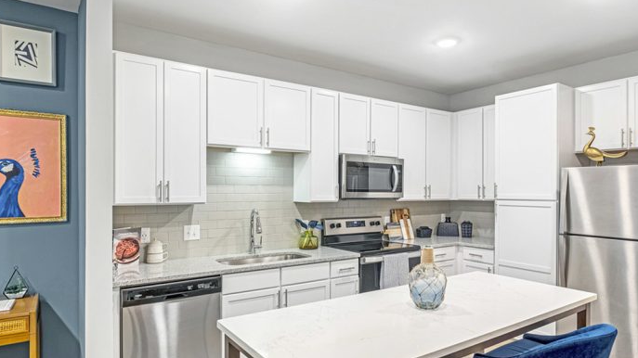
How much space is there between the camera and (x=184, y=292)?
288 centimetres

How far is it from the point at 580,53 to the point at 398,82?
1.81 meters

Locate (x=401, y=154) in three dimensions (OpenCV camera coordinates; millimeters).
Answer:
(864, -250, 4441)

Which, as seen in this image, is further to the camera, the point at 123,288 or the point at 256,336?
the point at 123,288

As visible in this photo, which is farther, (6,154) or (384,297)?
(6,154)

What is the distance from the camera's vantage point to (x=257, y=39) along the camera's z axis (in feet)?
11.9

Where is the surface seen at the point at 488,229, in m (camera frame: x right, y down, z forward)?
(1.94, 0.58, 4.77)

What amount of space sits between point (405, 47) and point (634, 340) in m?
2.86

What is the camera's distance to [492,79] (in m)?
4.62

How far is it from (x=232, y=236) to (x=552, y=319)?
8.42 ft

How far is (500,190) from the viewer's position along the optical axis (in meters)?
3.94

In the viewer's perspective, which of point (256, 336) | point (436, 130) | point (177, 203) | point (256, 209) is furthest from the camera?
point (436, 130)

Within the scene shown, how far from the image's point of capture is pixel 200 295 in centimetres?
294

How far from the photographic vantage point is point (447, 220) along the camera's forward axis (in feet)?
17.0

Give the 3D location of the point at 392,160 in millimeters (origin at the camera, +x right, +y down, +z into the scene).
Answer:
(745, -177, 4317)

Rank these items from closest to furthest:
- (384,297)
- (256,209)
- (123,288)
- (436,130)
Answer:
(384,297)
(123,288)
(256,209)
(436,130)

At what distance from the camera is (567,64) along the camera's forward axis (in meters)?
4.01

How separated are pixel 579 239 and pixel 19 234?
4001 millimetres

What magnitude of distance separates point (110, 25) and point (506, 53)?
3.08m

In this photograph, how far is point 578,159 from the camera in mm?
3699

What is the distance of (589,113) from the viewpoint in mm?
3589

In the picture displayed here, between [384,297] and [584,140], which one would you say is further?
[584,140]

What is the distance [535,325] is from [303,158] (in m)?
2.49
